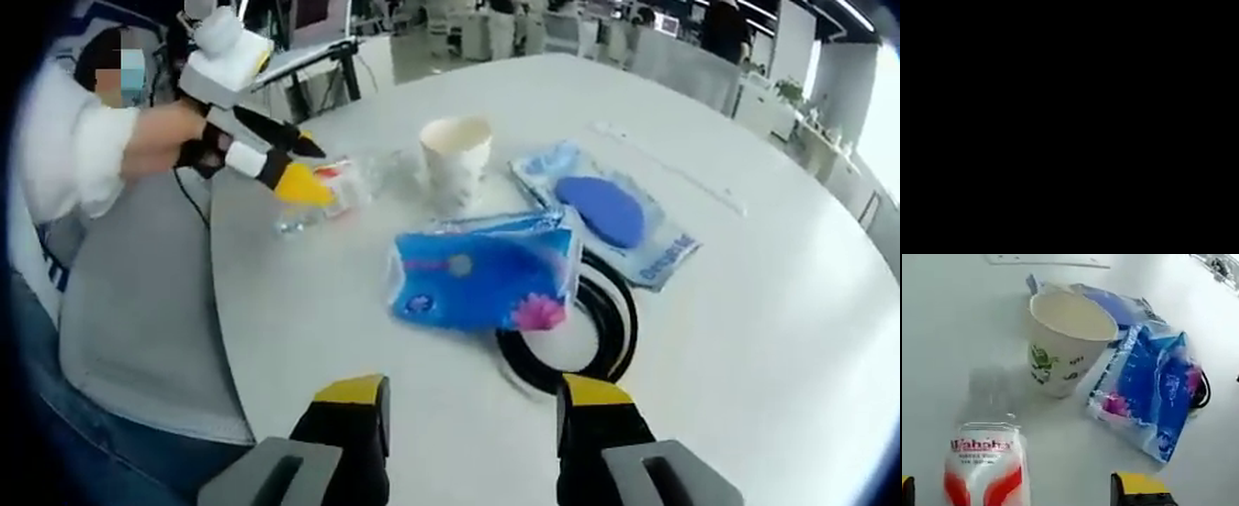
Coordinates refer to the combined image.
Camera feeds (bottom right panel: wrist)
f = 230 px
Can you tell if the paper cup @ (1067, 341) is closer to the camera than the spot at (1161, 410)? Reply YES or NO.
YES.
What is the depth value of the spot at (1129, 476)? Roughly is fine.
Approx. 109 mm.
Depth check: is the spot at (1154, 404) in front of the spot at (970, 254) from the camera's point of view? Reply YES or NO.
YES.
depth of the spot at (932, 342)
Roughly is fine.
Approx. 226 mm.
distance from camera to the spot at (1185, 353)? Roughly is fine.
Approx. 257 mm.
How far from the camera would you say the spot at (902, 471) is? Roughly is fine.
Approx. 136 mm.
